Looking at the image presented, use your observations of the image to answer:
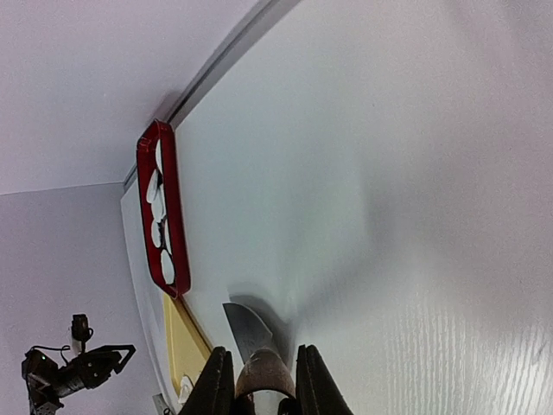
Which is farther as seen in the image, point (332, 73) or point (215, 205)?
point (215, 205)

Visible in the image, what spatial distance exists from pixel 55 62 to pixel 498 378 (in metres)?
0.401

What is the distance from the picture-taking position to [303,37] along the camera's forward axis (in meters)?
0.154

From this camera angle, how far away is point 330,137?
0.493 ft

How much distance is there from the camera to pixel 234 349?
11.02 inches

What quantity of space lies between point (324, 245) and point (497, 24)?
0.137m

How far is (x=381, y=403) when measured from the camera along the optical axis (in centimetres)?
13.5

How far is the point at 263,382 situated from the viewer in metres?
0.084

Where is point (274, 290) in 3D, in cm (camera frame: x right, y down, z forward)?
(0.3, 5.9, 20.8)

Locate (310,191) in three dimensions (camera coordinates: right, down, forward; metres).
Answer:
(0.023, -0.010, 0.168)

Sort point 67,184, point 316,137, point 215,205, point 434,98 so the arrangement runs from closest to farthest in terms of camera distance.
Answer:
point 434,98 → point 316,137 → point 215,205 → point 67,184

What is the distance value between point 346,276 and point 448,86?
0.105 m

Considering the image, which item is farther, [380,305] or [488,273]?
[380,305]

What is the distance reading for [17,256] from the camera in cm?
66.7

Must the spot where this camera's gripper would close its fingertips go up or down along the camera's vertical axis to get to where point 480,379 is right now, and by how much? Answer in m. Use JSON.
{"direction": "down", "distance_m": 0.022}

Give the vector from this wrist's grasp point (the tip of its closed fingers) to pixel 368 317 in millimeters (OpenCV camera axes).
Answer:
(48, 5, 47)

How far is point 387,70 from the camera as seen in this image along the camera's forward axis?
0.380 ft

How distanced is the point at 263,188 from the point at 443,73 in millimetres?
138

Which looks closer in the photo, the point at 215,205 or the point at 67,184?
the point at 215,205

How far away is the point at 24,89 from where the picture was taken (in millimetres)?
240

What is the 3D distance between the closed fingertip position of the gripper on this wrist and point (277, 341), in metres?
0.129

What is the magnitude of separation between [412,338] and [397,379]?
2.8 centimetres

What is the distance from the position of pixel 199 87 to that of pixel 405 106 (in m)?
0.250

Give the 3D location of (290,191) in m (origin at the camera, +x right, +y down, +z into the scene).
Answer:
(0.012, -0.010, 0.182)

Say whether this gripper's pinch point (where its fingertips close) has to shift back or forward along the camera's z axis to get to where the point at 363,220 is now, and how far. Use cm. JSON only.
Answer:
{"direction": "forward", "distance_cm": 4.5}

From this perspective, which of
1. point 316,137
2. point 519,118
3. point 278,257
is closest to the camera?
point 519,118

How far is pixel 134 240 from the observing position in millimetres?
717
